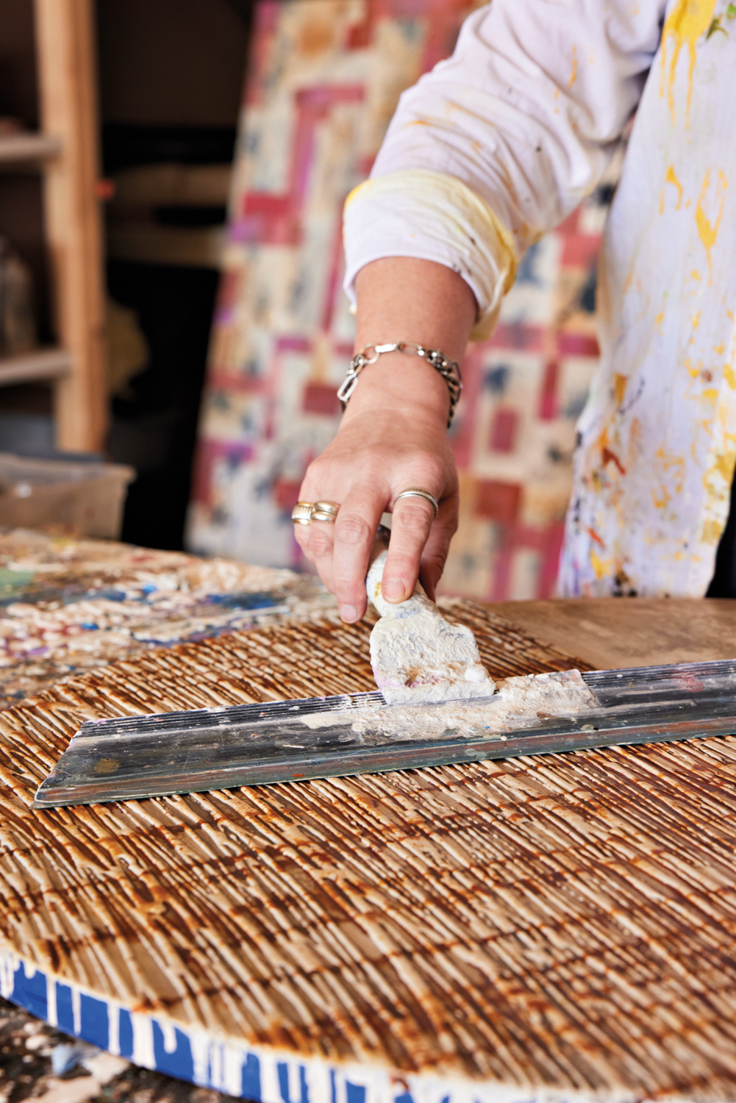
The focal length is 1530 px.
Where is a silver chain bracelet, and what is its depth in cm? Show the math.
Location: (412, 351)
Endpoints: (350, 365), (459, 373)
Span in pixels = √((459 − 350)² + (373 − 365)²) = 109 px
Physical span ≈ 7.0 cm
Depth = focal length × physical span / span in pixels = 1530 × 7.0 / 109 = 98.3 cm
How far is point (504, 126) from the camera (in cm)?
102.6
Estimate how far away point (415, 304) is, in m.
0.992
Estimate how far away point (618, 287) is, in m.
1.111
